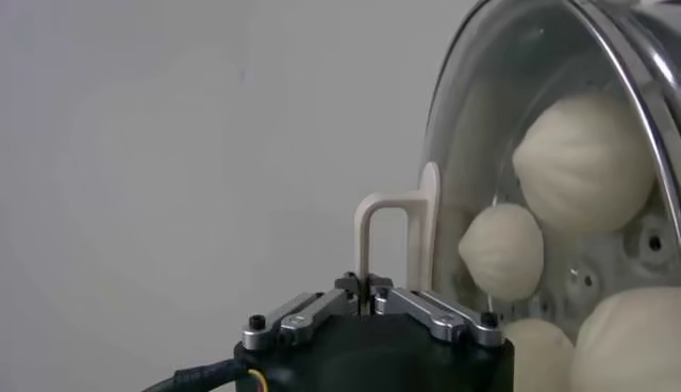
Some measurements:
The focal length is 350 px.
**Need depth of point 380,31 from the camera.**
~50.0 centimetres.

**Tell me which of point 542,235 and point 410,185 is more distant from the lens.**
Point 410,185.

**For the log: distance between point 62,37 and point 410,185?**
~57.1 centimetres.

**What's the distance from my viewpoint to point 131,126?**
~53.8 centimetres.

